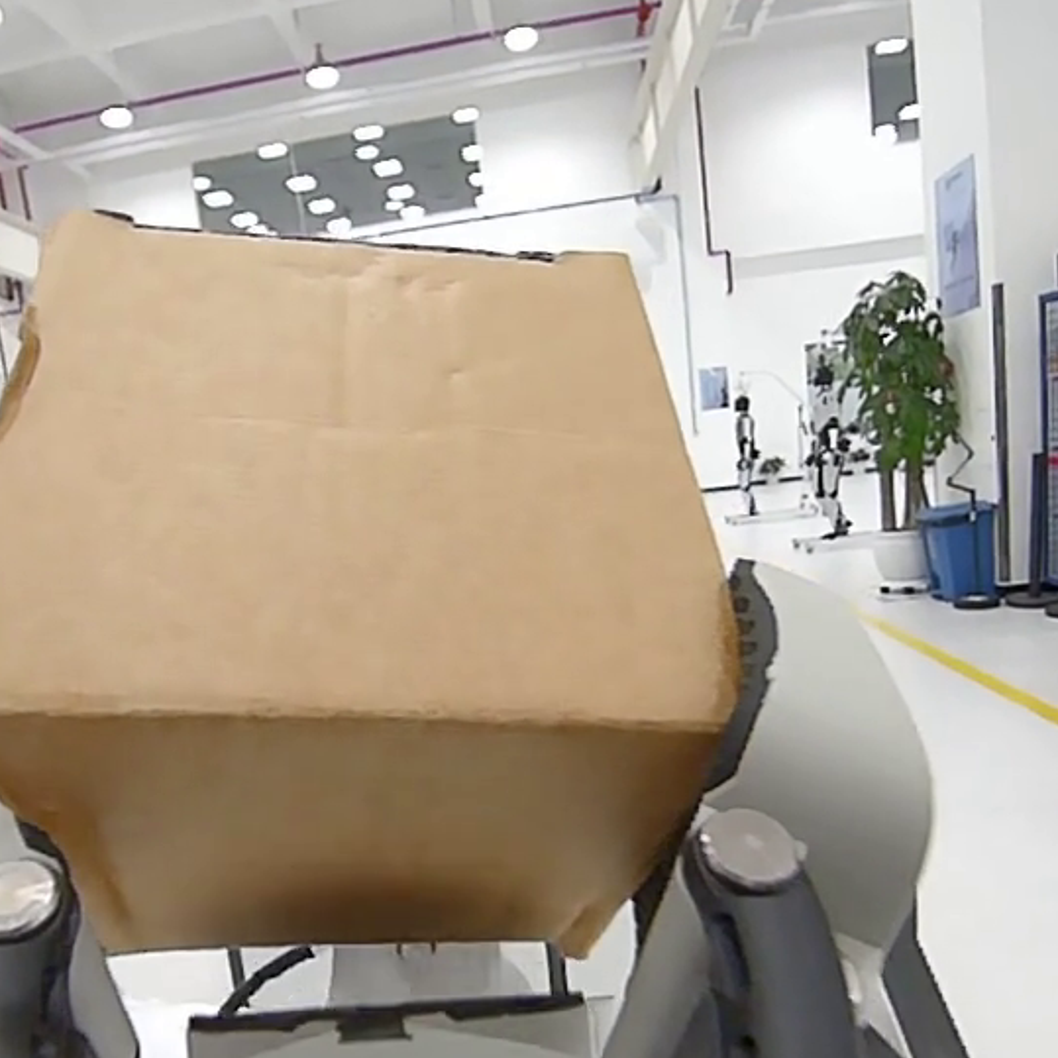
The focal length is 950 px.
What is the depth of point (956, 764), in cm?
304.6
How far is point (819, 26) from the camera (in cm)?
637.5
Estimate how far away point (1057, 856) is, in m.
2.383
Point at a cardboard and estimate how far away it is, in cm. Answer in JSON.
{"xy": [332, 605], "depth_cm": 9.3}
